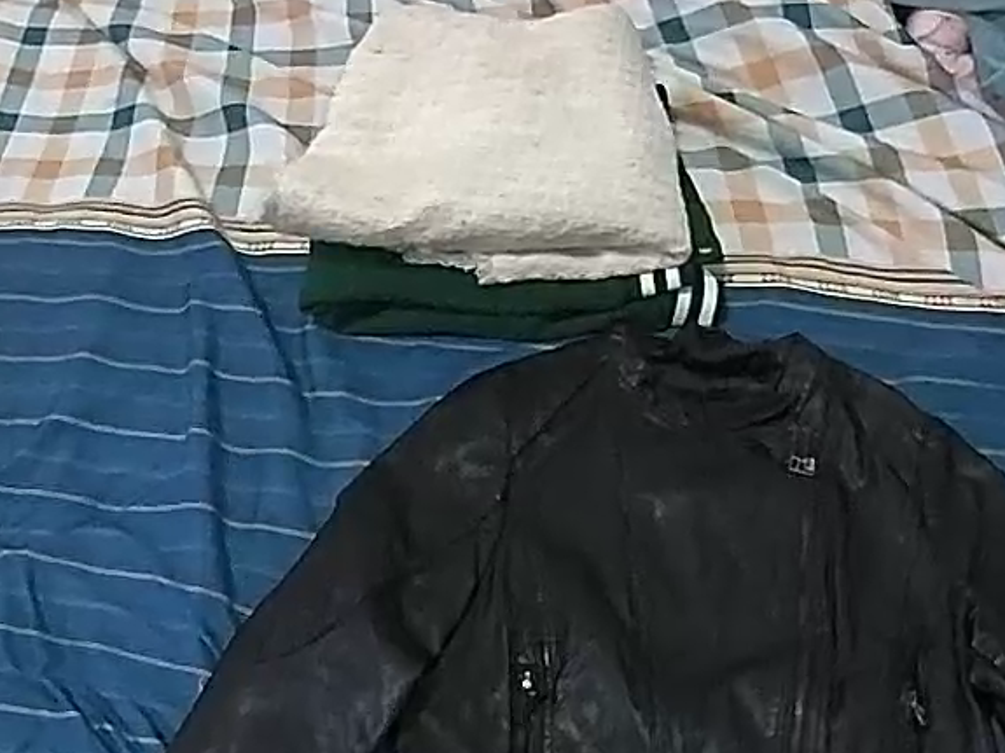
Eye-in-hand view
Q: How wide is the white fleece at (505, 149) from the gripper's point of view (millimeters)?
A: 277 millimeters
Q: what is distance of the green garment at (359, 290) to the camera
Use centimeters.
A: 81.3 centimeters
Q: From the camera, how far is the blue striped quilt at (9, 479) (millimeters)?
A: 791 millimeters
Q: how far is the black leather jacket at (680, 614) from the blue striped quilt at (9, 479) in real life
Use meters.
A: 0.512 meters
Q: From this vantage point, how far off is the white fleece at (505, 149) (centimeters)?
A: 76.9 centimeters
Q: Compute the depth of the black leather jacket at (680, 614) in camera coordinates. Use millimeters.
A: 706 millimeters
